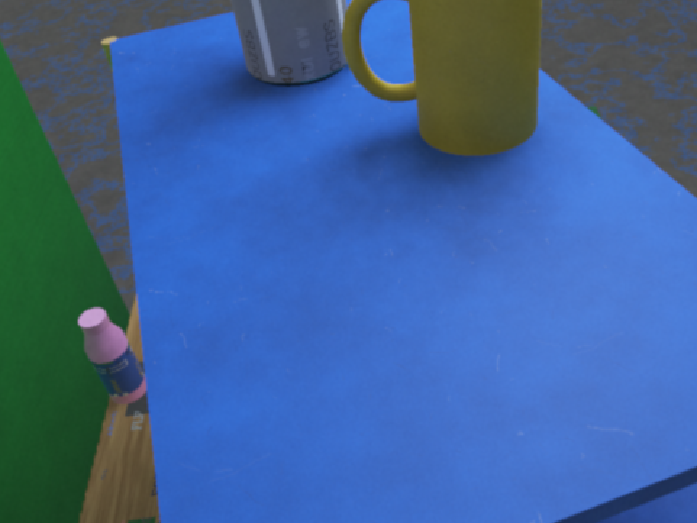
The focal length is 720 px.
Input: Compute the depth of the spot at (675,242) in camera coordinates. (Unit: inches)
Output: I'd estimate 12.4 inches.
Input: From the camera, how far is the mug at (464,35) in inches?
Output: It's about 13.5 inches away.
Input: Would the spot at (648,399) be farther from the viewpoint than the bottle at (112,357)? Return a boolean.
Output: false
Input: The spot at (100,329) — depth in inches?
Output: It's roughly 31.8 inches from the lens.
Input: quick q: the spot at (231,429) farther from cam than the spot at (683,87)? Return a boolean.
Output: false
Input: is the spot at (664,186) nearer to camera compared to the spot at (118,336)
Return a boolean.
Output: true
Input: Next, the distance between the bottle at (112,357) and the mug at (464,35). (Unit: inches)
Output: About 24.3 inches.
